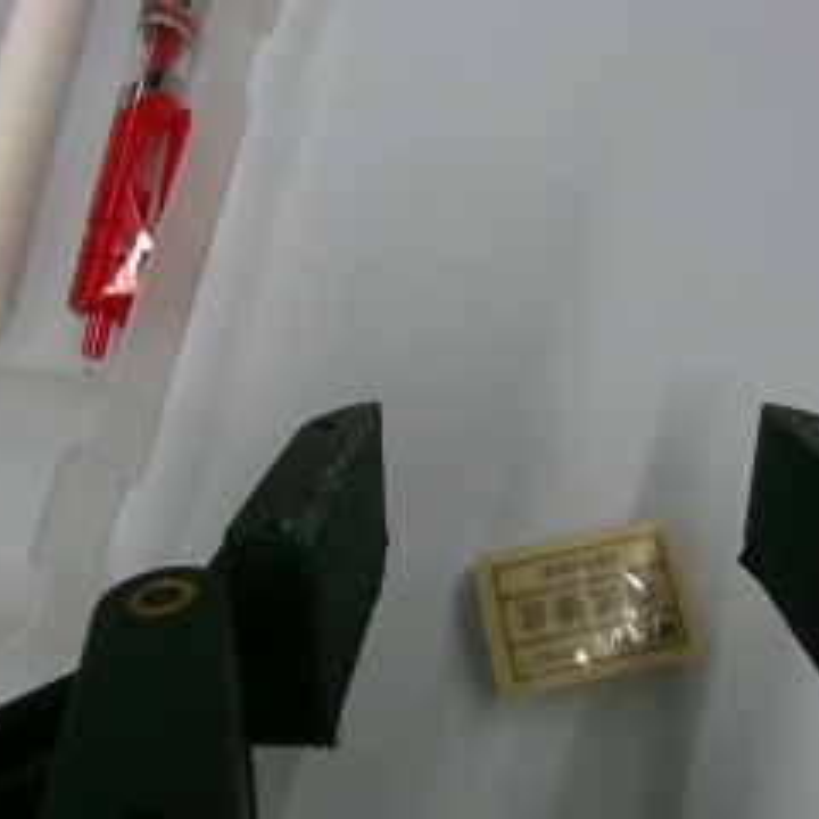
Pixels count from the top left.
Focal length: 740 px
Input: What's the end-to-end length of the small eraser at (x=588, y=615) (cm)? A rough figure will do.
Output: 3 centimetres
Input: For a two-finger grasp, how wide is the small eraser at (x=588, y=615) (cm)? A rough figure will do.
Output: 2 centimetres
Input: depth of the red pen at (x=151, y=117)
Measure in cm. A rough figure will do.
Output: 15 centimetres
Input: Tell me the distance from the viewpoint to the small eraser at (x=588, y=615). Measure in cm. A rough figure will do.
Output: 12 centimetres
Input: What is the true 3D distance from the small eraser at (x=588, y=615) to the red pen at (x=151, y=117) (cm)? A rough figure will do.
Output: 13 centimetres
